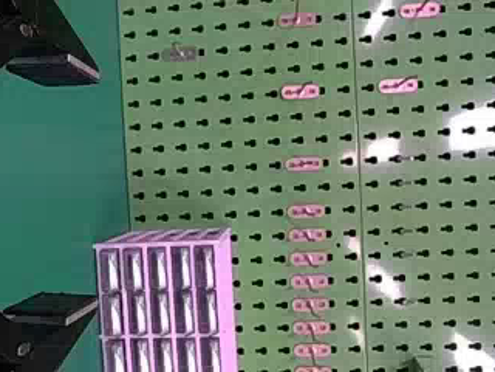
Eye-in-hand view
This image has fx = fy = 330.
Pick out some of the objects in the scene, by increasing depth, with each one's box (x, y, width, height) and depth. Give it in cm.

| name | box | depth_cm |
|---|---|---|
| pink storage organizer | [94, 228, 144, 144] | 56.9 |
| pink pegboard hook | [379, 76, 40, 19] | 67.8 |
| pink pegboard hook | [278, 12, 39, 16] | 67.9 |
| pink pegboard hook | [282, 82, 38, 19] | 69.2 |
| pink pegboard hook | [286, 157, 39, 15] | 70.1 |
| pink pegboard hook | [288, 205, 38, 14] | 70.2 |
| pink pegboard hook | [288, 228, 40, 15] | 70.3 |
| pink pegboard hook | [291, 274, 38, 17] | 70.4 |
| pink pegboard hook | [291, 253, 37, 14] | 70.7 |
| pink pegboard hook | [292, 298, 39, 18] | 70.7 |
| pink pegboard hook | [294, 344, 39, 14] | 71.2 |
| pink pegboard hook | [294, 321, 37, 15] | 71.4 |

